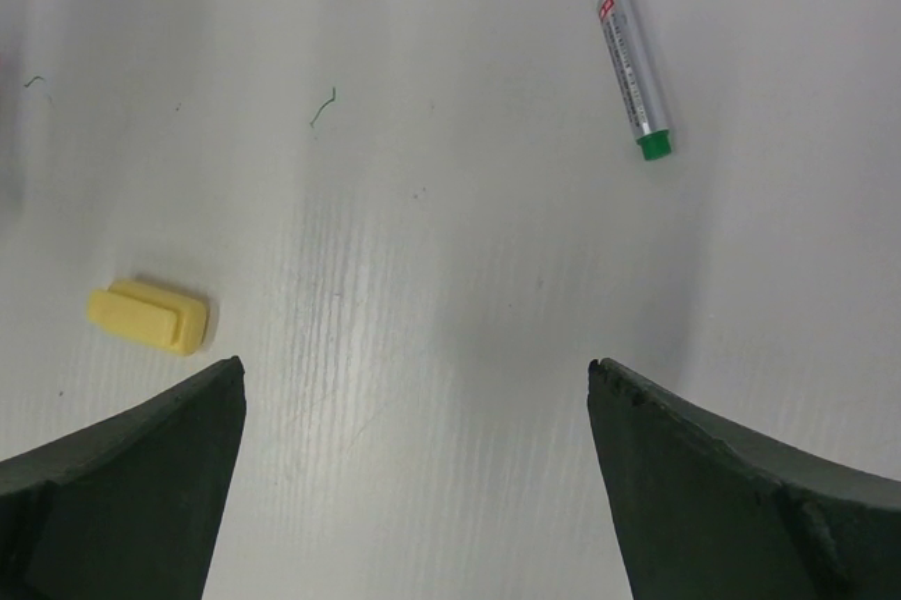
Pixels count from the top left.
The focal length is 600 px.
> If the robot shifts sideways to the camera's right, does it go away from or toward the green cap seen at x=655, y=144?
toward
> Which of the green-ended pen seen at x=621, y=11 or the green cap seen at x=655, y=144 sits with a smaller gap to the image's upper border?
the green-ended pen
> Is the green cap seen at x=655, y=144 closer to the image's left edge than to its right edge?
no
